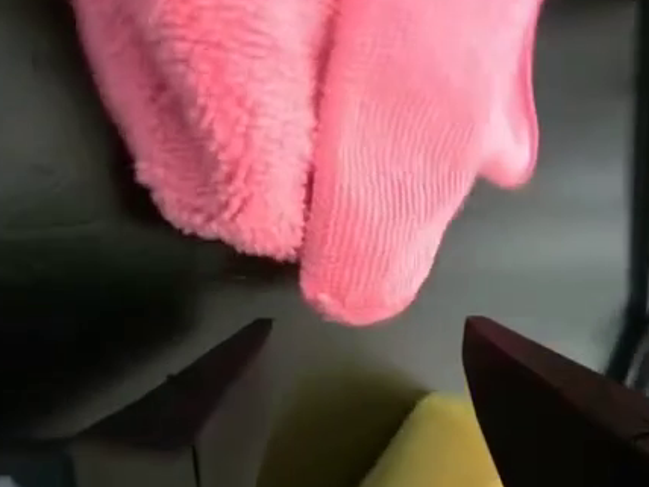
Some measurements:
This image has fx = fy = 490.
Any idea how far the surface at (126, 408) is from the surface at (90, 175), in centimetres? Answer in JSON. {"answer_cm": 4.4}
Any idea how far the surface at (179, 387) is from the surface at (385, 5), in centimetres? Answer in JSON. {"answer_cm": 7.2}
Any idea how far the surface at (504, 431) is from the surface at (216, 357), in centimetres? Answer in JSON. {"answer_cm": 5.2}
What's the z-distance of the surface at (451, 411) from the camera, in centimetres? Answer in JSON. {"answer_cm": 18.7}
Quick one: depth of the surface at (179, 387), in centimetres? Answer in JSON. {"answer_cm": 7.1}
